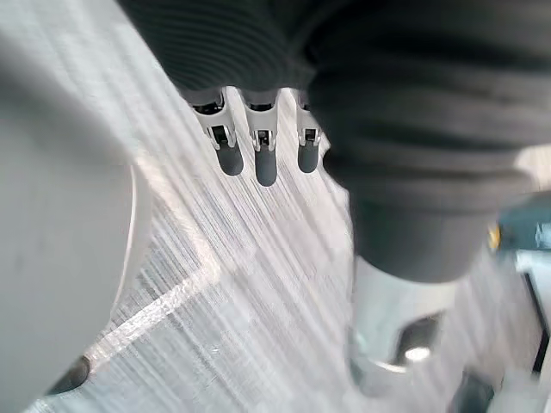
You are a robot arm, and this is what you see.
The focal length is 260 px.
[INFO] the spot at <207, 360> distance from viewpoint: 54.8 cm.
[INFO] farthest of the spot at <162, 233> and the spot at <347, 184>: The spot at <162, 233>.
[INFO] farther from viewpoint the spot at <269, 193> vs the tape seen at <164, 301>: The spot at <269, 193>.
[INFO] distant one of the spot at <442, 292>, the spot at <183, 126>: The spot at <183, 126>.
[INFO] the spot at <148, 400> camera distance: 48.5 cm.
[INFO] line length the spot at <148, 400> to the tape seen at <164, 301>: 18.3 cm.
